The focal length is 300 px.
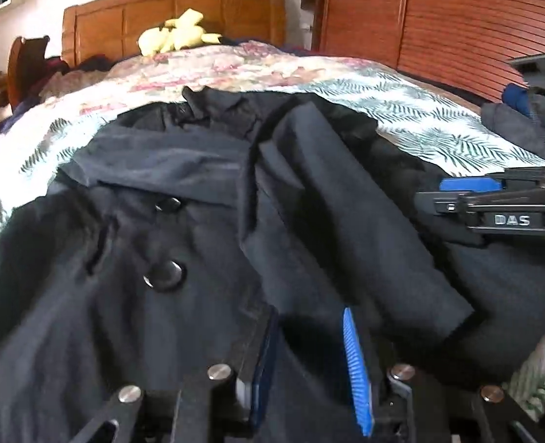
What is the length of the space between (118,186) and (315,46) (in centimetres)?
174.6

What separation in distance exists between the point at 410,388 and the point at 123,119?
0.58m

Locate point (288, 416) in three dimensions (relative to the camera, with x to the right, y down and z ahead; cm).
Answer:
(0.4, 8.4, 11.0)

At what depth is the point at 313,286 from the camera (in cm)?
14.8

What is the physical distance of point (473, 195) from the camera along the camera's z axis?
0.531 feet

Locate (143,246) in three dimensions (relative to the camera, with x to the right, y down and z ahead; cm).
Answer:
(-9.1, 1.7, 19.9)

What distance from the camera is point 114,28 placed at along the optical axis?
54.44 inches

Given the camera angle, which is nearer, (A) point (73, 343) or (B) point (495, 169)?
(A) point (73, 343)

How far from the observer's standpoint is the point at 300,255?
16.1 centimetres

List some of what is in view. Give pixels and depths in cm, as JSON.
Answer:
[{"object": "large black coat", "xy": [145, 304], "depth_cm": 15.7}]

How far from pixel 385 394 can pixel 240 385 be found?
4.0 cm

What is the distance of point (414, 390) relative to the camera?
0.207 feet

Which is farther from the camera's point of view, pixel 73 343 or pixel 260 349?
pixel 73 343

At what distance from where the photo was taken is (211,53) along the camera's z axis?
55.23 inches

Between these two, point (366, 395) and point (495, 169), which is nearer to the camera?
point (366, 395)

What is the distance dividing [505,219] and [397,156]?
224 mm

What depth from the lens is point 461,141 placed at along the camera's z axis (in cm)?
45.6

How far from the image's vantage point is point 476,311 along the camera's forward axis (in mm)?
154
